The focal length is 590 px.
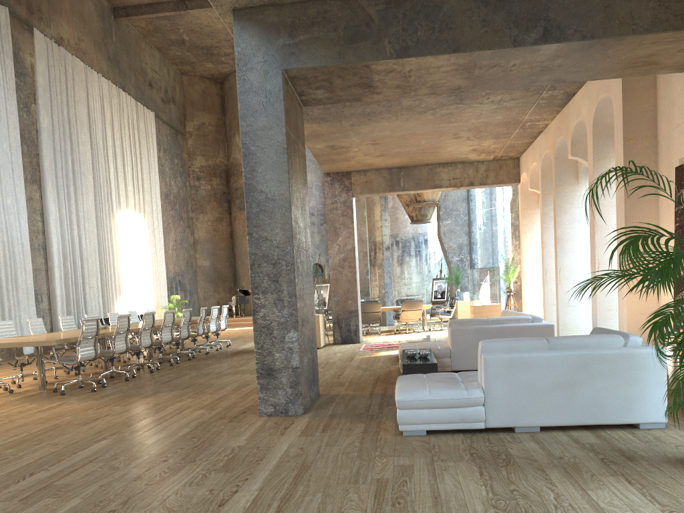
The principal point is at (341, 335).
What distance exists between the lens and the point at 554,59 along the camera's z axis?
559 centimetres

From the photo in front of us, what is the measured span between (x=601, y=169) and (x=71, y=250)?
47.7 feet

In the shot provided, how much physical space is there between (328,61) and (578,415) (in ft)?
12.5

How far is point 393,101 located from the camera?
330 inches

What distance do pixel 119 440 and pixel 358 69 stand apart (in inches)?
159

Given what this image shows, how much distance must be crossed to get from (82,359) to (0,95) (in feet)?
32.1

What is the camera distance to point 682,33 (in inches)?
202

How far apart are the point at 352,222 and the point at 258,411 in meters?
8.15

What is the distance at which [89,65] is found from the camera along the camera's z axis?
61.5 feet

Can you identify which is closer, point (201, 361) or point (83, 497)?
point (83, 497)

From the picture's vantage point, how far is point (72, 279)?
16862mm

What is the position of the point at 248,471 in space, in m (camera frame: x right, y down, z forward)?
(-0.63, 0.91, 3.95)

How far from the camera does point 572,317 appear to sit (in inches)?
396

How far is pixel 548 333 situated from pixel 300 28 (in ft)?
15.5

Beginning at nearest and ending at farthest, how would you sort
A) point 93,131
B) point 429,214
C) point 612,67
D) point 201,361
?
1. point 612,67
2. point 201,361
3. point 93,131
4. point 429,214

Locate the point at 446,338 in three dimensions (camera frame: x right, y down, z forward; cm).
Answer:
(239, 6, 1342)

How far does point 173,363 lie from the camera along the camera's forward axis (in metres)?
11.3

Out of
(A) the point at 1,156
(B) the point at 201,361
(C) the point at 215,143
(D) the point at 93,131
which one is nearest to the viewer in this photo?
(B) the point at 201,361

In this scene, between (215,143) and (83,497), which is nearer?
(83,497)

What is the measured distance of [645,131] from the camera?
22.4 ft

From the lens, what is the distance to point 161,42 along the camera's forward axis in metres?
23.5

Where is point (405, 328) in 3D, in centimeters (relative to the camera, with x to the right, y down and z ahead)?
(169, -20, 1569)

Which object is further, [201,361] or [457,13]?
[201,361]
